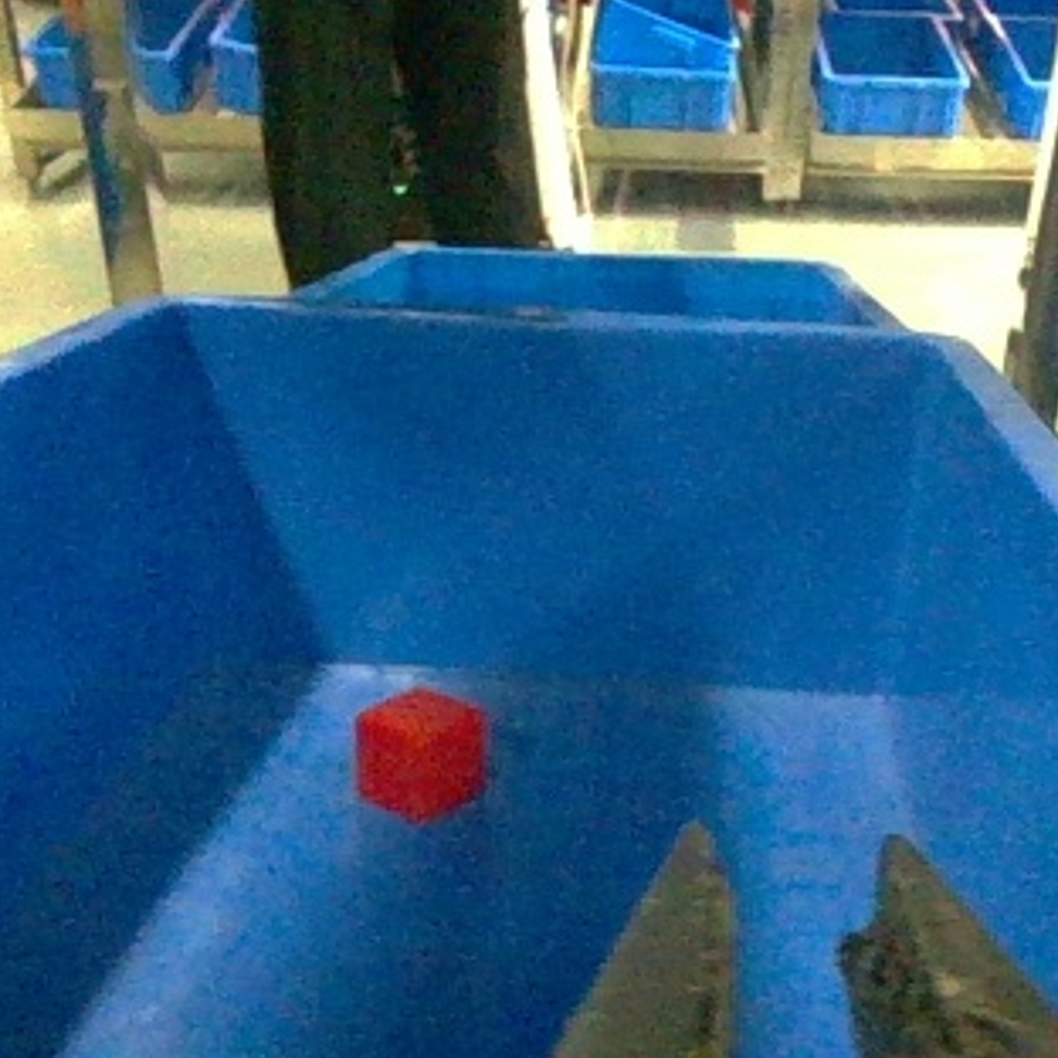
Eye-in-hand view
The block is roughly 0.049 metres across.
